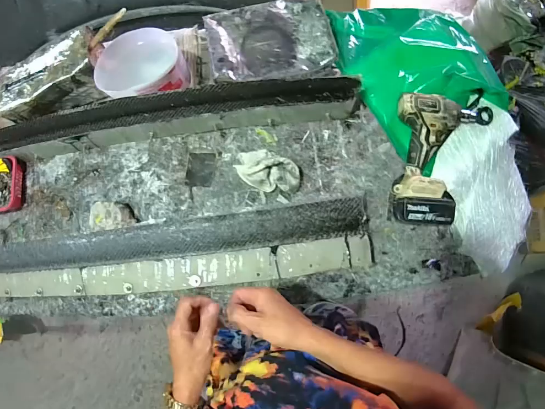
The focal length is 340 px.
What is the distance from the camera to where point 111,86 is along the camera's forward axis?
563 millimetres

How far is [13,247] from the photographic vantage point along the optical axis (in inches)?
22.54

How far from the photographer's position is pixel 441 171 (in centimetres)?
59.9

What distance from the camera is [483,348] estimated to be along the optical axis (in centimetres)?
127.4

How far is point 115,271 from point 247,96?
1.298 feet

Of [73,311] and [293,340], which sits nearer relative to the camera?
[293,340]

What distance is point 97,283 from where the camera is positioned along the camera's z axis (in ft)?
1.808

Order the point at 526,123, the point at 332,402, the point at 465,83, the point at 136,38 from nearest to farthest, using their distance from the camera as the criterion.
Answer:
the point at 332,402
the point at 136,38
the point at 465,83
the point at 526,123

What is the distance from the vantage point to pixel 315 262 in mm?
562

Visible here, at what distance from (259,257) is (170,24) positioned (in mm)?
1322

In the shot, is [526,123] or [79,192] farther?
[526,123]

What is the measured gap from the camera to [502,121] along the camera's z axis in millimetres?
604

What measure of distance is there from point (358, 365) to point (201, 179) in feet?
1.455

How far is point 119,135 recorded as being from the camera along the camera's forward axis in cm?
62.7

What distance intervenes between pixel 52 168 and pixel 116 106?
260 millimetres

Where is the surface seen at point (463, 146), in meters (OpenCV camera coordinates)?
(0.386, -0.118, 0.599)

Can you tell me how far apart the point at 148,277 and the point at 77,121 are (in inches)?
13.62

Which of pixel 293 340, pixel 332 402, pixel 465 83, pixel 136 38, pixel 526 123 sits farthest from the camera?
pixel 526 123

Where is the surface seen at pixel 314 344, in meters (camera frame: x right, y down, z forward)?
(0.052, 0.171, 0.386)

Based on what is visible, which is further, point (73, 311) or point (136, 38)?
point (73, 311)

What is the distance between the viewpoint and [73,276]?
555 mm

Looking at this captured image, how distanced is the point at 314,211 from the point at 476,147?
37.1cm

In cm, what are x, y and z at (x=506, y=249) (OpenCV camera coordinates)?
(50.1, 9.3, 59.1)
